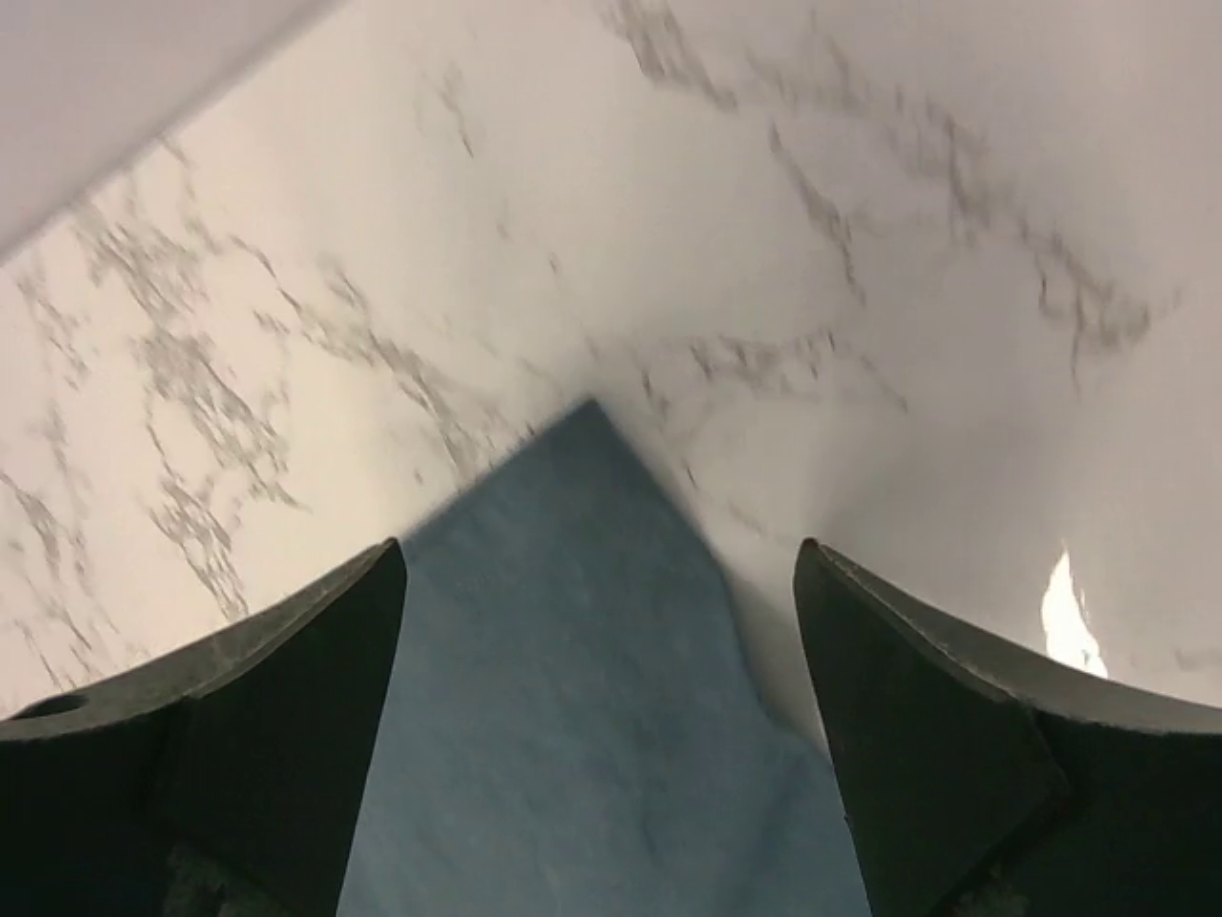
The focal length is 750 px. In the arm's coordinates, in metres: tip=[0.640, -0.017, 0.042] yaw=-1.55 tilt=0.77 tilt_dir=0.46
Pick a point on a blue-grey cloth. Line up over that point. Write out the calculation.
Blue-grey cloth: at (583, 759)
Spot straight below the gripper: (639, 533)
Error right in the picture ≈ -0.016 m
Error up in the picture ≈ -0.062 m
Picture right, in the arm's axes = (cos(yaw), sin(yaw)) = (cos(-1.55), sin(-1.55)) = (0.021, -1.000)
Picture up, in the arm's axes = (-sin(yaw), cos(yaw)) = (1.000, 0.021)
Move = error right * picture right + error up * picture up = -0.016 * (0.021, -1.000) + (-0.062) * (1.000, 0.021) = (-0.062, 0.015) m
New position = tip + move = (0.640, -0.017) + (-0.062, 0.015) = (0.578, -0.002) m
Length of the move = sqrt((-0.062)^2 + 0.015^2) = 0.064 m
Lined up already (within 0.02 m)? 0.064 >= 0.02, so no
